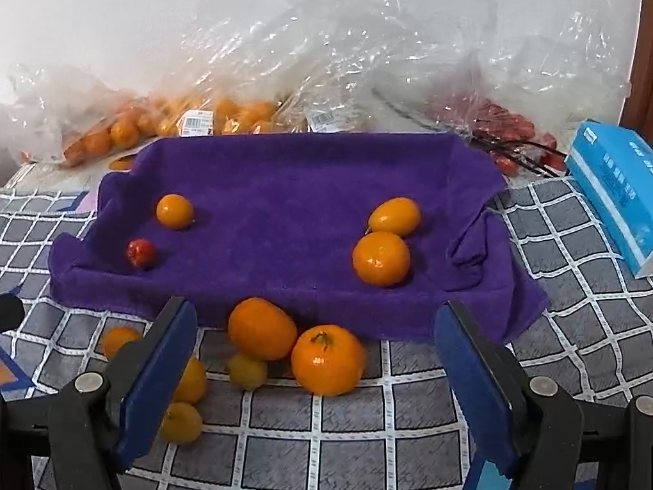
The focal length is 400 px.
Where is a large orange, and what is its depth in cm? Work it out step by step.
Location: (262, 331)
Endpoints: (231, 313), (292, 347)
Span in the image = √((292 - 231)² + (347 - 313)²) = 70 px
Actual span ≈ 4.1 cm
Depth = focal length × actual span / span in the image = 400 × 4.1 / 70 = 23.4 cm
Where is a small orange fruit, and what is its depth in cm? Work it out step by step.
Location: (379, 253)
Endpoints: (352, 259), (410, 259)
Span in the image = 410 - 352 = 58 px
Actual span ≈ 4.1 cm
Depth = focal length × actual span / span in the image = 400 × 4.1 / 58 = 28.3 cm
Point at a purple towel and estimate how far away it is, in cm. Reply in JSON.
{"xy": [283, 207], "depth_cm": 36.3}
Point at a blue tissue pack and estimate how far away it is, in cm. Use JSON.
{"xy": [650, 218], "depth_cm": 22.7}
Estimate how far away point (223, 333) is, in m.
0.260
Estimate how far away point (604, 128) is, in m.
0.308
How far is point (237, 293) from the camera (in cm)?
24.6
